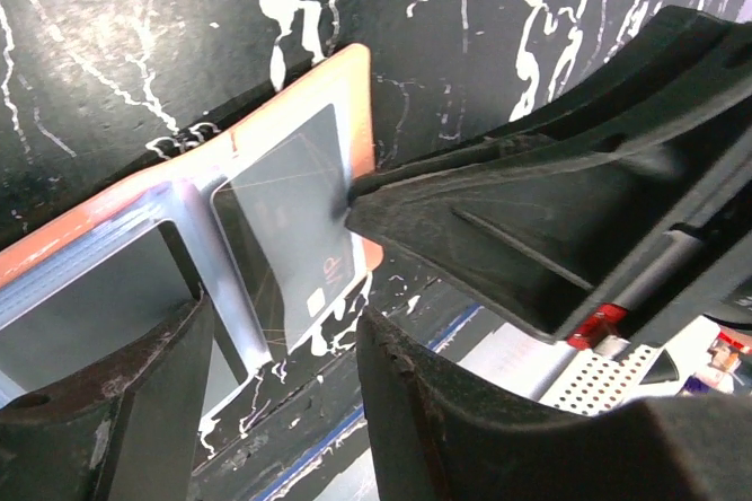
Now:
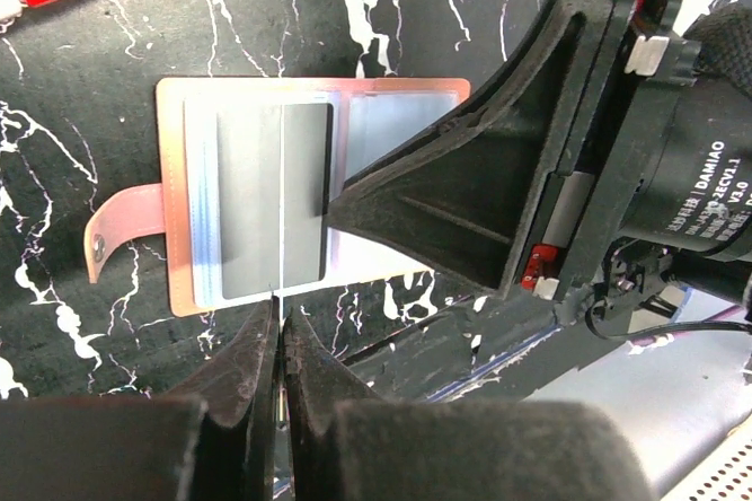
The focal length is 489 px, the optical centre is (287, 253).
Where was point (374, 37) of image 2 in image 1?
[299, 8]
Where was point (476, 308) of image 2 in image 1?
[409, 311]
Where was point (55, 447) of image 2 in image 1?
on the gripper
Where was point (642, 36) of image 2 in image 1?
out of view
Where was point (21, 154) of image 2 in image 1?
out of view
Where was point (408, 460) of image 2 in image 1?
on the gripper
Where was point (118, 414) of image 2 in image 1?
on the gripper
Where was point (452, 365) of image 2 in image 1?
hidden
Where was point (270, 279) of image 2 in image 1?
hidden
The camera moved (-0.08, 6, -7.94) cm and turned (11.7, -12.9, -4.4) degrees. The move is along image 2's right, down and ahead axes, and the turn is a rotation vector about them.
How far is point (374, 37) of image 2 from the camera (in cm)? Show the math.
Match in image 1: (299, 8)
Lens distortion: small
Corrected for the turn = (299, 8) rotated by (-11.7, 12.9, 4.4) degrees = (421, 123)
Disparity in y = 123 - 37 = 86 px
Pixels from centre = 123 - 253 = -130 px
Depth = (focal length * move down - pixels from centre * move ahead) / disparity = (489 * 6 - (-130) * (-7.94)) / 86 = (2934 - 1032.2) / 86 = 1901.8 / 86 = 22.1 cm
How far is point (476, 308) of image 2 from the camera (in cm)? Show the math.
Match in image 1: (409, 311)
Lens distortion: small
Corrected for the turn = (409, 311) rotated by (-11.7, 12.9, 4.4) degrees = (536, 442)
Disparity in y = 442 - 308 = 134 px
Pixels from centre = 442 - 253 = 189 px
Depth = (focal length * move down - pixels from centre * move ahead) / disparity = (489 * 6 - 189 * (-7.94)) / 134 = (2934 - (-1500.66)) / 134 = 4434.66 / 134 = 33.1 cm
